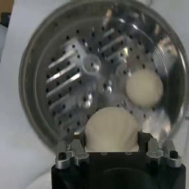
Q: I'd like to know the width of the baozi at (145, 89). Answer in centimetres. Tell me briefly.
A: The width of the baozi at (145, 89) is 7.1 centimetres.
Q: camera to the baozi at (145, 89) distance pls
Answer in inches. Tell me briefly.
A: The camera is separated from the baozi at (145, 89) by 12.4 inches.
